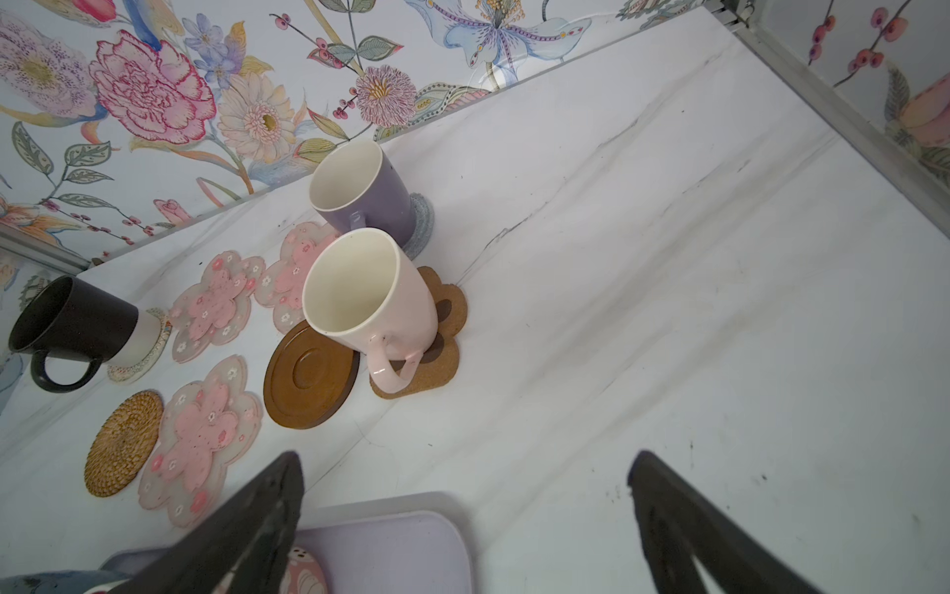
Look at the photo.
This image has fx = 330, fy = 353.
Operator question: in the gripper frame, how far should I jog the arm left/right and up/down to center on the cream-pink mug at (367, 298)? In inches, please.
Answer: Go 3.1 inches left and 2.2 inches down.
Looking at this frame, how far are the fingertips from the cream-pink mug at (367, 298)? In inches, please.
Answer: 8.4 inches in a straight line.
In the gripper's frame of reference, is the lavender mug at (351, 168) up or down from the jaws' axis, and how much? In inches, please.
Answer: You'd move 1.1 inches up.
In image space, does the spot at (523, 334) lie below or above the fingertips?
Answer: In the 2D image, the spot at (523, 334) is above the fingertips.
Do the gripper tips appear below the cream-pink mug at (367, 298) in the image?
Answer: Yes.
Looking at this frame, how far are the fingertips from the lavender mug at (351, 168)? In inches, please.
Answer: 13.0 inches in a straight line.
